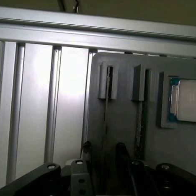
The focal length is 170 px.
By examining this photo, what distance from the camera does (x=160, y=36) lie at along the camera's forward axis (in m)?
0.19

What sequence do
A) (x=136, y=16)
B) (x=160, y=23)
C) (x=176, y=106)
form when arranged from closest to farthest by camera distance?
(x=176, y=106) < (x=160, y=23) < (x=136, y=16)

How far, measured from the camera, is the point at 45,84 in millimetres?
177

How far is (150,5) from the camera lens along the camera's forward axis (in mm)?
1065

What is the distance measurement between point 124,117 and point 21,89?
11.4cm

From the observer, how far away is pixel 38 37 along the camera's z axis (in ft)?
0.57

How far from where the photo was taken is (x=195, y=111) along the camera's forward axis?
16.9 centimetres

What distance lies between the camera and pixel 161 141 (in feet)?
0.58

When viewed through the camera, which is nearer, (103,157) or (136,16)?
(103,157)

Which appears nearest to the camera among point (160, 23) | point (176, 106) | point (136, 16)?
point (176, 106)

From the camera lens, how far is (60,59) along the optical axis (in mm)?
179

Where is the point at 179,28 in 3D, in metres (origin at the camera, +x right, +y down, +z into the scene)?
(0.092, -0.078, 0.190)

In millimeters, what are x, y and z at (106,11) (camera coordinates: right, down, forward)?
(53, -544, 1035)

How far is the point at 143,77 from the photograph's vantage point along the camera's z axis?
0.16m

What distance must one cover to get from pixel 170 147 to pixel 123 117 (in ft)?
0.20

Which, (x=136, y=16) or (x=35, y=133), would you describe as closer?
(x=35, y=133)

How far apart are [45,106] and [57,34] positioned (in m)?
0.08

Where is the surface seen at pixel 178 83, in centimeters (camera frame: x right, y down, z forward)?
(8.1, -1.5, 16.8)

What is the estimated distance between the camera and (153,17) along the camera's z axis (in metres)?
1.06

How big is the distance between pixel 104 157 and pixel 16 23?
0.569ft

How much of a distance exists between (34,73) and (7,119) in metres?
0.06

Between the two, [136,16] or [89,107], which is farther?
[136,16]

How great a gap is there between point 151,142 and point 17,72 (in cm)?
16.4
